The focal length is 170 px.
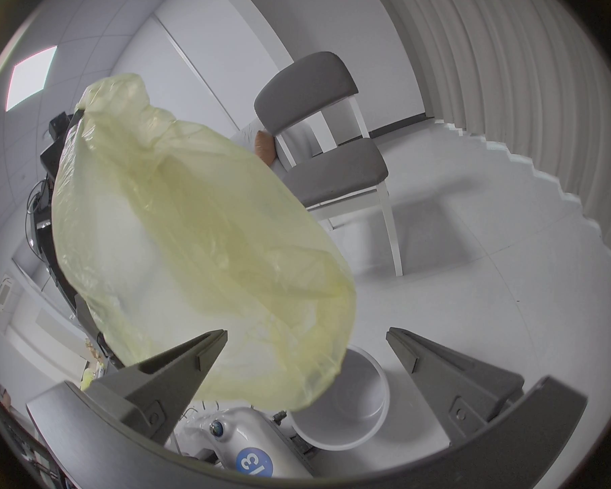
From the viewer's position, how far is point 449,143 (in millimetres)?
1004

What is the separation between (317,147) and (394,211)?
1.290 m

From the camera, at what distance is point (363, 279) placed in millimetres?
701

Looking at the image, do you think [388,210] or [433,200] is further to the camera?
[433,200]

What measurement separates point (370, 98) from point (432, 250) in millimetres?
1778

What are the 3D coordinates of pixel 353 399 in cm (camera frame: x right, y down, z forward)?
(14.8, 47.3, 41.2)

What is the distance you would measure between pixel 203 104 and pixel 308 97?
1.900 m

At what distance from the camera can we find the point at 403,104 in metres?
1.415

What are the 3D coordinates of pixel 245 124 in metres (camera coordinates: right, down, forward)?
(-0.698, -1.393, 1.718)

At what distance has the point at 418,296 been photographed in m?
0.534

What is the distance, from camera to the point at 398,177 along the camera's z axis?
104.0 centimetres

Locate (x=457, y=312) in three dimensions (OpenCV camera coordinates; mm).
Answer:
(487, 217, 424)

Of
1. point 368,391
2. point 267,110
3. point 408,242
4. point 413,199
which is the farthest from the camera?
point 413,199

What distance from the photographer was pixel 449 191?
0.744 m

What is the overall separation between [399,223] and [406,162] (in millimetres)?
653

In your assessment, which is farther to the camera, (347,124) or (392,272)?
(347,124)

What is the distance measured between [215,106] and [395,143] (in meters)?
2.002

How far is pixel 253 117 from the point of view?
165.8 cm

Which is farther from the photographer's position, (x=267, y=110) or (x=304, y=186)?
(x=267, y=110)

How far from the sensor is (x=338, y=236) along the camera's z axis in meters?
0.956

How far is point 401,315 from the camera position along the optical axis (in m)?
0.525

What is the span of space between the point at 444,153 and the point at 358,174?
1.145m

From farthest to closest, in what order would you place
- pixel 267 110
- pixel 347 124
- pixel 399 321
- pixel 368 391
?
pixel 347 124
pixel 267 110
pixel 399 321
pixel 368 391
